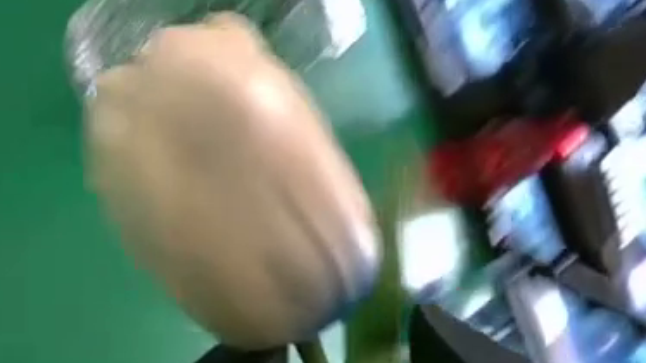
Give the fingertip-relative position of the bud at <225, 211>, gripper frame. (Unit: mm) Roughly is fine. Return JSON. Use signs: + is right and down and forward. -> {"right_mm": -18, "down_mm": -32, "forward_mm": -23}
